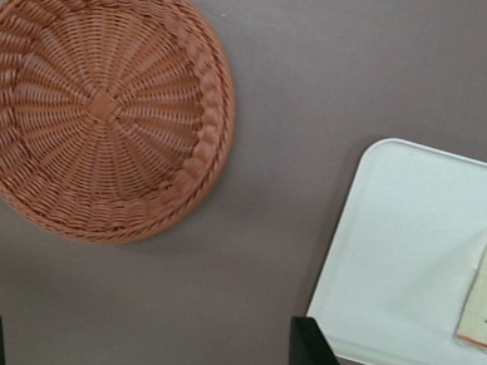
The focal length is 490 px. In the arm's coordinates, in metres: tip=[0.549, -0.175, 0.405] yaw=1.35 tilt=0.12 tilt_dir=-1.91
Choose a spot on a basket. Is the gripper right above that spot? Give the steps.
Basket: at (101, 87)
Where the gripper would land: (214, 166)
Error right in the image ~ -0.128 m
Error up in the image ~ 0.082 m
Image right, in the arm's axes = (cos(yaw), sin(yaw)) = (cos(1.35), sin(1.35)) = (0.219, 0.976)
Image up, in the arm's axes = (-sin(yaw), cos(yaw)) = (-0.976, 0.219)
Move = error right * image right + error up * image up = -0.128 * (0.219, 0.976) + 0.082 * (-0.976, 0.219) = (-0.108, -0.107) m
Target = tip + move = (0.549, -0.175) + (-0.108, -0.107) = (0.441, -0.282) m
Length of the move = sqrt((-0.108)**2 + (-0.107)**2) = 0.152 m
Lined up (within 0.02 m)? 0.152 >= 0.02, so no
